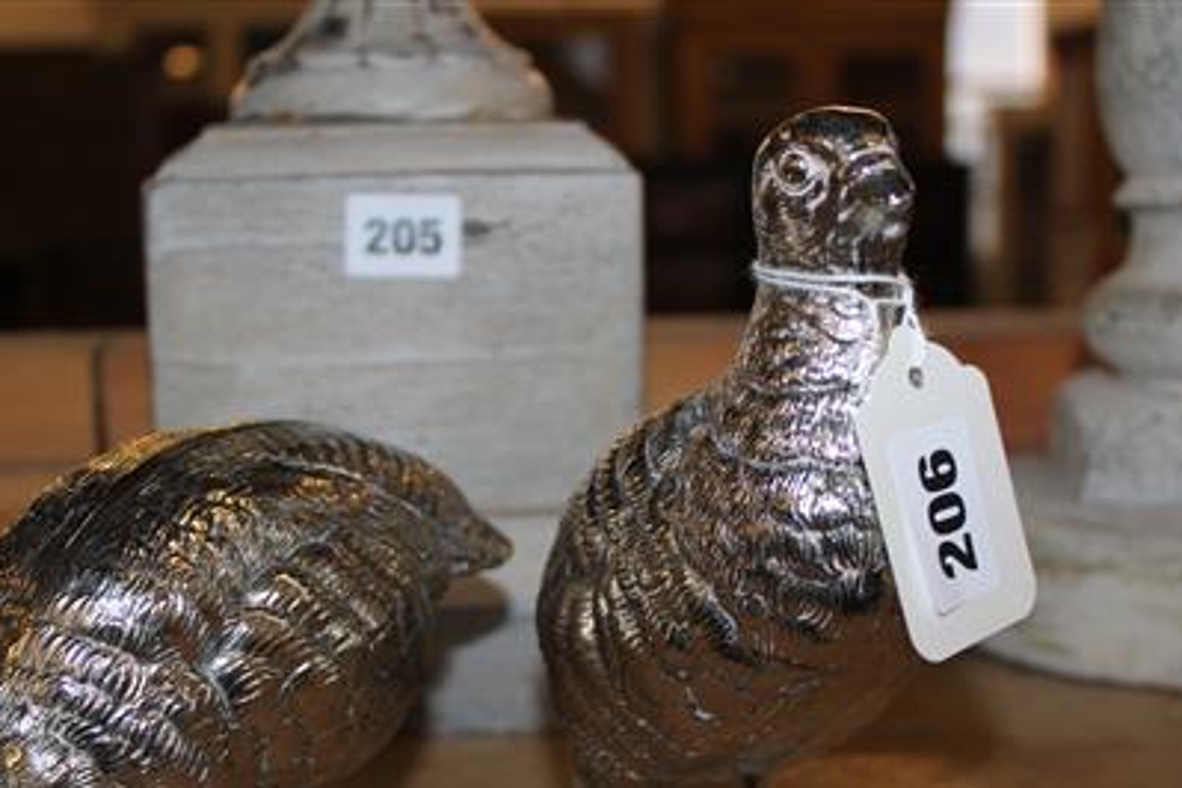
**What's the depth of the standing silver bird figurine at (742,540) in this frame?**
554 mm

**What's the depth to the white auction tag at (943,496)?**
548 mm

**Give the depth of pixel (380,641) relative to the camera.**
576 mm

**From this vantage point, how far off is pixel (585,670)?**
580 mm

**How long would a straight line from the standing silver bird figurine at (742,540) to pixel (1156,202) be?**
273 mm

**Depth estimate for pixel (419,10), please.**
755 mm

**From the camera, how far is pixel (1156,202)?**
780 mm

